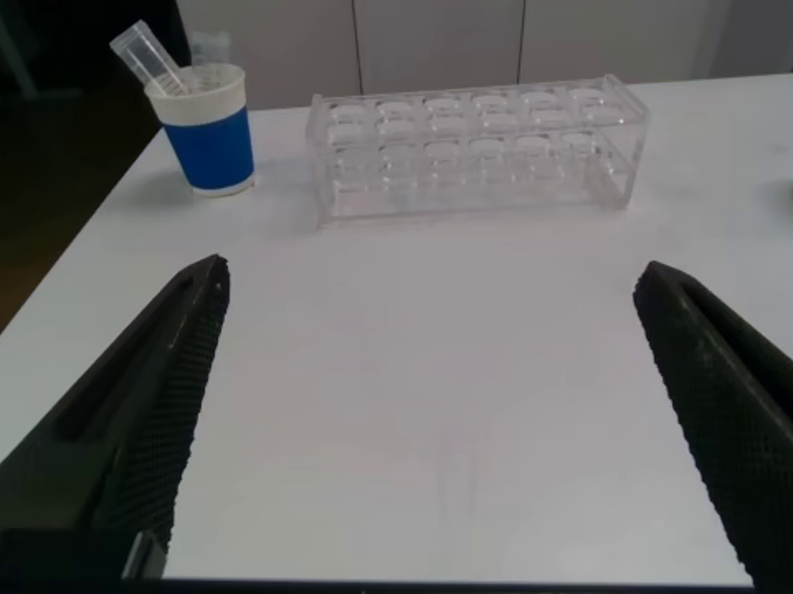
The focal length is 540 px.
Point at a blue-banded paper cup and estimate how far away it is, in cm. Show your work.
Location: (202, 117)
Edge pixels: (197, 93), (225, 195)
Apparent size = sqrt((225 - 197)^2 + (195 - 93)^2) = 106 px
True size: about 8.8 cm
Distance from the camera = focal length * true size / apparent size = 540 * 8.8 / 106 = 44.8 cm
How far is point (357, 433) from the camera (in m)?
0.267
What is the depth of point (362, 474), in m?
0.250
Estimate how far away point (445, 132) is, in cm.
38.1
